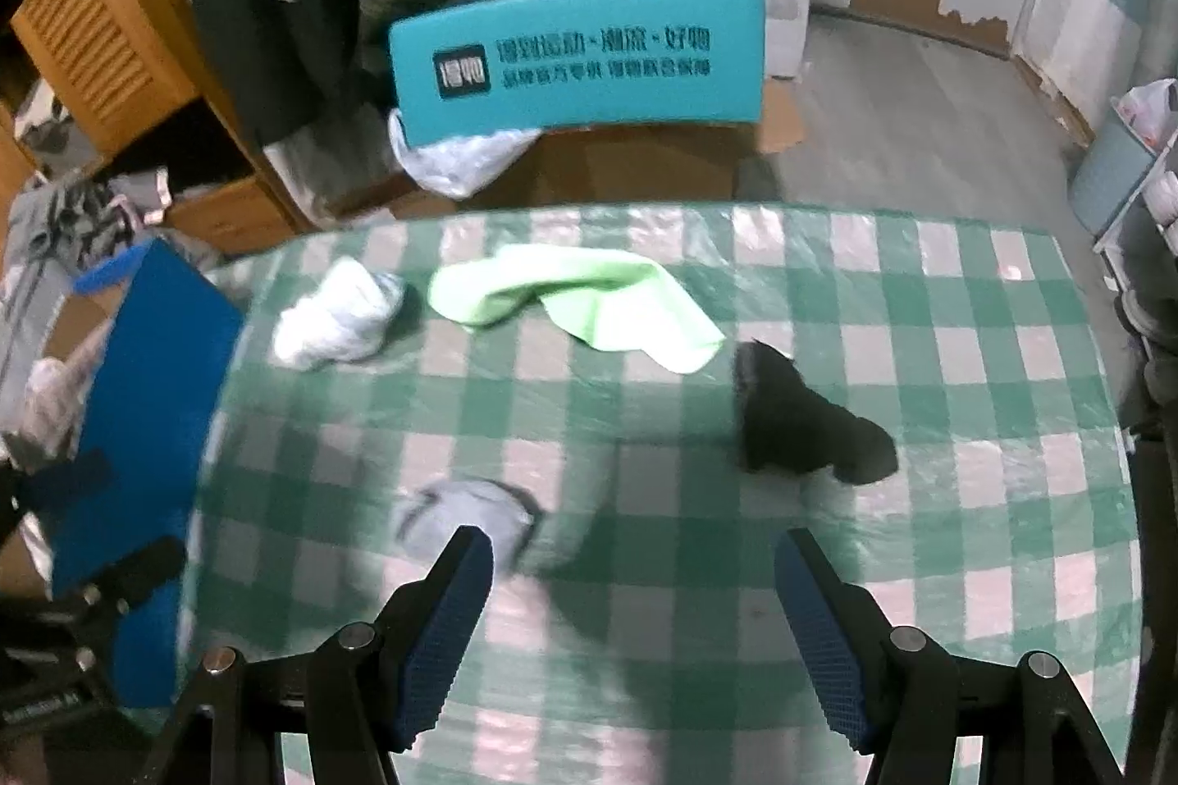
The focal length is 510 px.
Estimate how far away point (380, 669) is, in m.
0.067
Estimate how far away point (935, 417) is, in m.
0.241
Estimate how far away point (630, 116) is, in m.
0.409
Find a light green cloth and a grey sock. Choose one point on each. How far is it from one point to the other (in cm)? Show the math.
Light green cloth: pixel (612, 298), depth ≈ 26.9 cm
Grey sock: pixel (443, 506), depth ≈ 20.5 cm
Difference across the image ≈ 12.4 cm
Depth difference = 26.9 − 20.5 = 6.4 cm
Distance = √(difference across the image² + depth difference²) = √(12.4² + 6.4²) = 14.0 cm
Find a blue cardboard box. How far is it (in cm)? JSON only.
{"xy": [653, 54], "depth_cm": 36.3}
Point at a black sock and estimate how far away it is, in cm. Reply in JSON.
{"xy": [789, 428], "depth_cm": 21.5}
